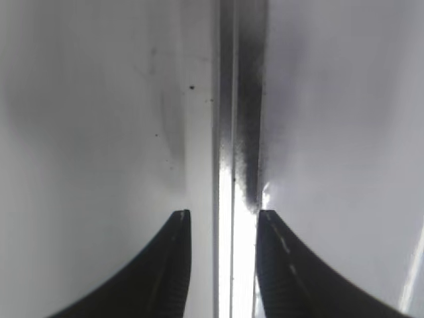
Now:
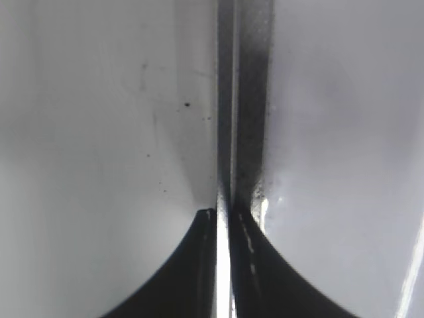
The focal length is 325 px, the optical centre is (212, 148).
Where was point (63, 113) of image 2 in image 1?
[81, 96]
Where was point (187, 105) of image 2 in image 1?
[191, 87]
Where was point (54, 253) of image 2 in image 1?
[68, 227]
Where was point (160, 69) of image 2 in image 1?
[169, 57]
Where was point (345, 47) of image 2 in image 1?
[331, 38]
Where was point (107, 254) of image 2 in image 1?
[117, 228]
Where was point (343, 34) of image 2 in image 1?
[329, 26]
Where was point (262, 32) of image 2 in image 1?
[259, 24]
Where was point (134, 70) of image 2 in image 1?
[145, 57]
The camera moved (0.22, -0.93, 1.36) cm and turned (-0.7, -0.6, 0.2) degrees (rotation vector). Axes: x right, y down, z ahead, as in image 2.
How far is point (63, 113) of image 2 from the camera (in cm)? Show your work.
Same point in image 1: (81, 96)
Lens distortion: small
With the camera's turn undone = (81, 96) rotated by (0.7, 0.6, -0.2) degrees = (84, 93)
Parallax in x = 84 - 63 = 21 px
Pixels from centre = 84 - 212 = -128 px
Depth = (focal length * move right - pixels from centre * move ahead) / parallax = (325 * 0.22 - (-128) * 1.36) / 21 = (71.5 - (-174.08)) / 21 = 245.58 / 21 = 11.7 cm
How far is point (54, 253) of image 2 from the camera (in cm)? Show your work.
Same point in image 1: (68, 227)
Lens distortion: small
With the camera's turn undone = (68, 227) rotated by (0.7, 0.6, -0.2) degrees = (73, 223)
Parallax in y = 223 - 253 = -30 px
Pixels from centre = 223 - 148 = 75 px
Depth = (focal length * move down - pixels from centre * move ahead) / parallax = (325 * (-0.93) - 75 * 1.36) / (-30) = (-302.25 - 102) / (-30) = -404.25 / (-30) = 13.5 cm
